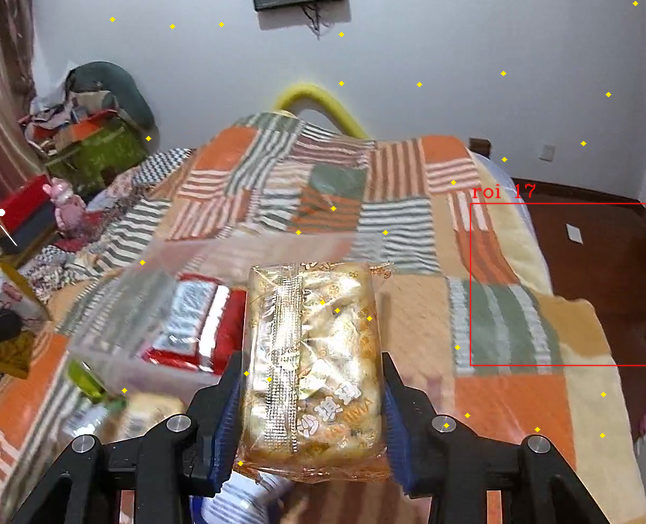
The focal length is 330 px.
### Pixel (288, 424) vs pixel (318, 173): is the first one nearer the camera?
yes

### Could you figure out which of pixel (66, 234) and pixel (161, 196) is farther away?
pixel (66, 234)

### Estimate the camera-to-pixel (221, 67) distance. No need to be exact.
136 centimeters

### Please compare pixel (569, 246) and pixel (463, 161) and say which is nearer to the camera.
pixel (463, 161)

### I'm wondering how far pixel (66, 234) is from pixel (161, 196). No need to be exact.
57 centimeters

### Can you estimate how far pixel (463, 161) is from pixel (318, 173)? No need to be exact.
29 centimeters

